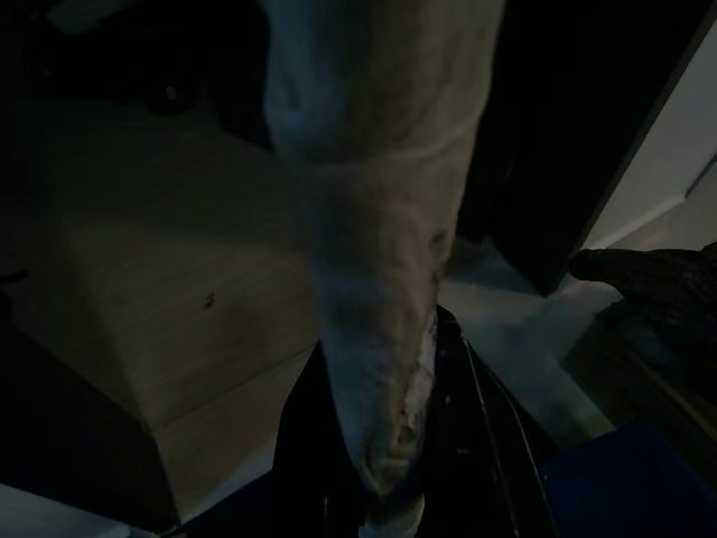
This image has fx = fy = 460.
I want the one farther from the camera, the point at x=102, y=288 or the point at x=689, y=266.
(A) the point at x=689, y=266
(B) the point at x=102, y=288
B
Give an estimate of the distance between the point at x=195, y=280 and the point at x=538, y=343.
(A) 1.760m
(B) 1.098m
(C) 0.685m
C
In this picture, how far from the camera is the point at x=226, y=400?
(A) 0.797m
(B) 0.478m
A
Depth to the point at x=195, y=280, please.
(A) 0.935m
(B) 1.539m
A
